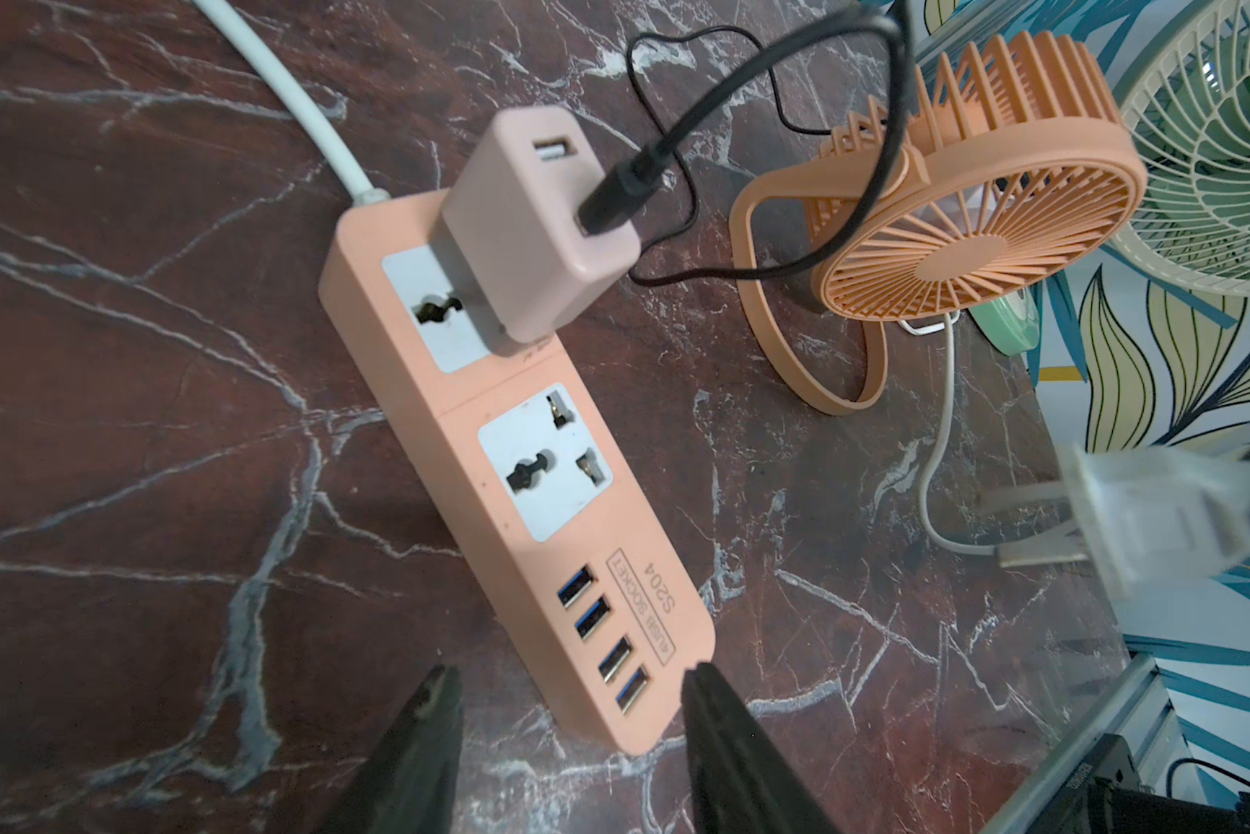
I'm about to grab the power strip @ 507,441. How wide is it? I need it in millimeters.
55 mm.
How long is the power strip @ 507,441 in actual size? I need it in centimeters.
16 cm.
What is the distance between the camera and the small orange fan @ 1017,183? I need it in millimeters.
201 mm.
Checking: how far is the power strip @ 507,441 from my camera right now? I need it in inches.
5 in.
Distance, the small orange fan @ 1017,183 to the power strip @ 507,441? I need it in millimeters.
234 mm.
